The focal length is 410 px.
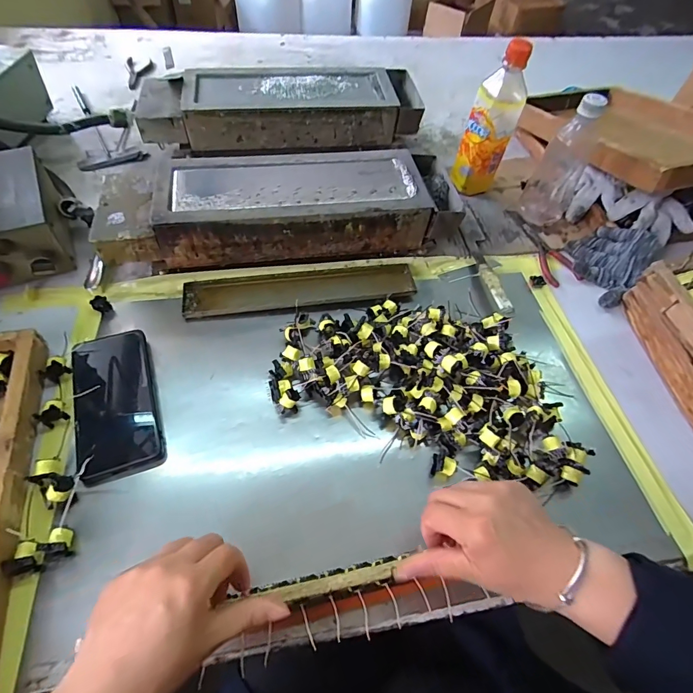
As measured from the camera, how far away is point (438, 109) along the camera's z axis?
2.848 feet

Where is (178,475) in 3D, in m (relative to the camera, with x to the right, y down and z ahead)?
(-0.165, 0.126, 0.399)

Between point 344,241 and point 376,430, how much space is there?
24.8 cm

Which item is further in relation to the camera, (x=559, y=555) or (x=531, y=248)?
(x=531, y=248)

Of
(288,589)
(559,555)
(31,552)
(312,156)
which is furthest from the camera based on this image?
(312,156)

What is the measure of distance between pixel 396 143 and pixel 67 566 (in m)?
0.731

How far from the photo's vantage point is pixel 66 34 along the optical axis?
0.900 m

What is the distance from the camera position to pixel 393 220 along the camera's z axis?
0.523 meters

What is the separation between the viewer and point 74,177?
641 millimetres

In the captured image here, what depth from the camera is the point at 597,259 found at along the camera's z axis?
0.601 metres

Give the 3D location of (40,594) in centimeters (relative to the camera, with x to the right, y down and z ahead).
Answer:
(-25.2, 20.4, 33.6)

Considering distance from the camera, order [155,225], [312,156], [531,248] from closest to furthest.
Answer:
1. [155,225]
2. [312,156]
3. [531,248]

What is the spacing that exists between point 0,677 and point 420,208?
1.927 ft

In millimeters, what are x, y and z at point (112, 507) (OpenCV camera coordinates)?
(-217, 149, 379)

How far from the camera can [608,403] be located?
477 millimetres

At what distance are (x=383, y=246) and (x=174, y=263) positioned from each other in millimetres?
272

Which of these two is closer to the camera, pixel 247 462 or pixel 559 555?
pixel 559 555

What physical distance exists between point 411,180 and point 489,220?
0.592ft

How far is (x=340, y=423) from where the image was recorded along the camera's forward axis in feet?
1.450

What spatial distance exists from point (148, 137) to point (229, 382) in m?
0.441

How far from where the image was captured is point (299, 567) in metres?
0.379

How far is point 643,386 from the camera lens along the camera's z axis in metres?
0.496

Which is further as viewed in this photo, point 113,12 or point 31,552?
point 113,12
